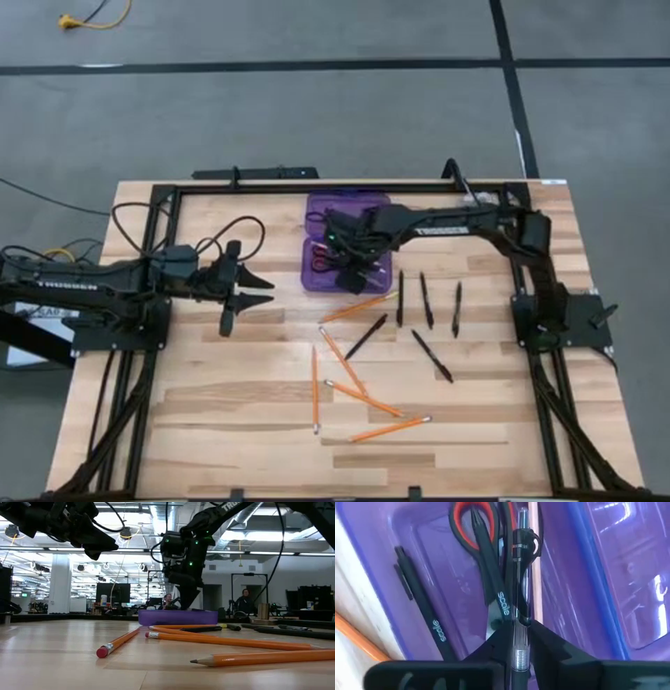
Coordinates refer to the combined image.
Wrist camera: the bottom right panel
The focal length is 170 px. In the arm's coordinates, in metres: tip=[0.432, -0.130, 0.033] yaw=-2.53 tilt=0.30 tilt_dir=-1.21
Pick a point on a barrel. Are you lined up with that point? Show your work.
Barrel: pixel (518, 638)
Spot straight below the gripper: (520, 626)
Gap right in the picture ≈ -0.003 m
Gap up in the picture ≈ -0.005 m
Picture right, in the arm's axes = (cos(yaw), sin(yaw)) = (cos(-2.53), sin(-2.53)) = (-0.819, -0.574)
Picture up, in the arm's axes = (-sin(yaw), cos(yaw)) = (0.574, -0.819)
Move = gap right * picture right + gap up * picture up = -0.003 * (-0.819, -0.574) + (-0.005) * (0.574, -0.819) = (0.000, 0.006) m
Goal = tip + move = (0.432, -0.130) + (0.000, 0.006) = (0.432, -0.124) m
Length of the move = sqrt(0.000^2 + 0.006^2) = 0.006 m
Lined up (within 0.02 m)? 0.006 < 0.02, so yes
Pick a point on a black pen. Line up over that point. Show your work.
Black pen: pixel (519, 580)
Spot straight below the gripper: (520, 626)
Gap right in the picture ≈ -0.002 m
Gap up in the picture ≈ 0.028 m
Picture right, in the arm's axes = (cos(yaw), sin(yaw)) = (cos(-2.53), sin(-2.53)) = (-0.819, -0.574)
Picture up, in the arm's axes = (-sin(yaw), cos(yaw)) = (0.574, -0.819)
Move = gap right * picture right + gap up * picture up = -0.002 * (-0.819, -0.574) + 0.028 * (0.574, -0.819) = (0.018, -0.022) m
Goal = tip + move = (0.432, -0.130) + (0.018, -0.022) = (0.450, -0.152) m
Length of the move = sqrt(0.018^2 + (-0.022)^2) = 0.028 m
Already lined up (within 0.02 m)? 0.028 >= 0.02, so no
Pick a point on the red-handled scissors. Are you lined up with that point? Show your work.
Red-handled scissors: pixel (472, 522)
Spot straight below the gripper: (520, 626)
Gap right in the picture ≈ -0.033 m
Gap up in the picture ≈ 0.075 m
Picture right, in the arm's axes = (cos(yaw), sin(yaw)) = (cos(-2.53), sin(-2.53)) = (-0.819, -0.574)
Picture up, in the arm's axes = (-sin(yaw), cos(yaw)) = (0.574, -0.819)
Move = gap right * picture right + gap up * picture up = -0.033 * (-0.819, -0.574) + 0.075 * (0.574, -0.819) = (0.070, -0.042) m
Goal = tip + move = (0.432, -0.130) + (0.070, -0.042) = (0.502, -0.172) m
Length of the move = sqrt(0.070^2 + (-0.042)^2) = 0.082 m
Lined up (within 0.02 m)? 0.082 >= 0.02, so no
